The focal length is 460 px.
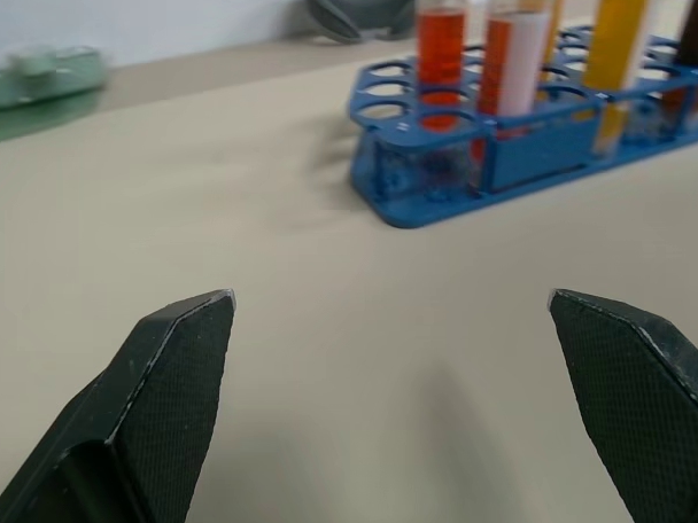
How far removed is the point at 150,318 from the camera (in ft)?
0.250

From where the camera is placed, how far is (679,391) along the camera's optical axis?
62 millimetres

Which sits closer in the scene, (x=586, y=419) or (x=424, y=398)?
(x=586, y=419)

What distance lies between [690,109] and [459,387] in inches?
9.87

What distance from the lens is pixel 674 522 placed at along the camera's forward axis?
0.063 metres

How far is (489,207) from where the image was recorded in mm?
246

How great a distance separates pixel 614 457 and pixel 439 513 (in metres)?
0.056

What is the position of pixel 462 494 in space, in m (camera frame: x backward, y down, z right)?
(-0.120, 0.063, 0.030)

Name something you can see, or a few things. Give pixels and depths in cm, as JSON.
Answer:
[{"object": "rack", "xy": [535, 162], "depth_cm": 24.0}]

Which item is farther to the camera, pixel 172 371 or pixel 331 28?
pixel 331 28

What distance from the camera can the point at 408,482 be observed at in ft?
0.408

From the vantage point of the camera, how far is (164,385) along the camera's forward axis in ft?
0.220

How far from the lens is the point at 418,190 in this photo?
24.0cm

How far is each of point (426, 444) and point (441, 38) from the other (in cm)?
22.1

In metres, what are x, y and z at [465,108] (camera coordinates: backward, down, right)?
(-0.237, -0.080, 0.061)

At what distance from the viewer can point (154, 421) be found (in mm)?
64

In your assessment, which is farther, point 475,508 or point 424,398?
point 424,398

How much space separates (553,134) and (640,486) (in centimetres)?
20.1
